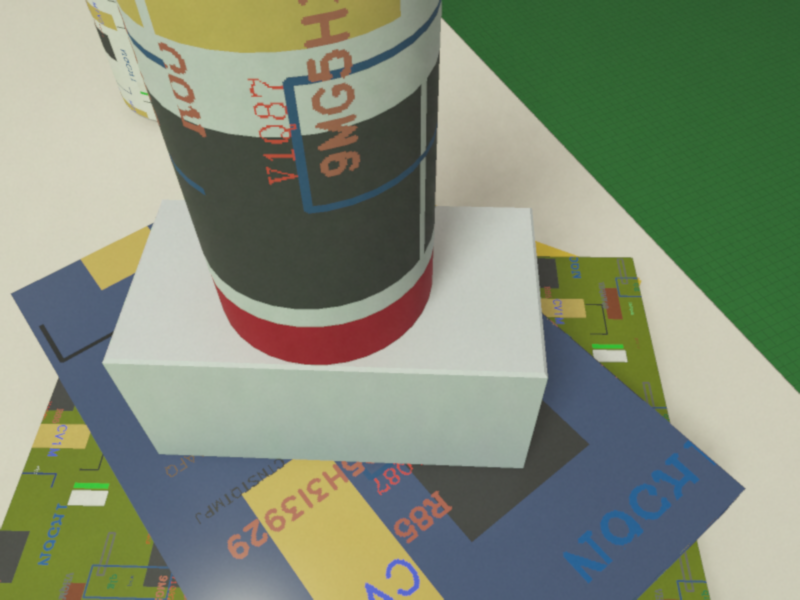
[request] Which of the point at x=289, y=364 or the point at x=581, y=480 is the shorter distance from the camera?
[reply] The point at x=289, y=364
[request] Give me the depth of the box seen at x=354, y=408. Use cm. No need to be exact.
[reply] 18 cm
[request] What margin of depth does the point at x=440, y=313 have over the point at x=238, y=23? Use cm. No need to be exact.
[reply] 7 cm
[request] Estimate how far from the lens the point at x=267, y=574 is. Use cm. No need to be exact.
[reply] 18 cm
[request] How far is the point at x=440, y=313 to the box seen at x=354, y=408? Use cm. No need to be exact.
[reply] 3 cm
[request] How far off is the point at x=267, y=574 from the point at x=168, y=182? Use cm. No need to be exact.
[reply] 21 cm
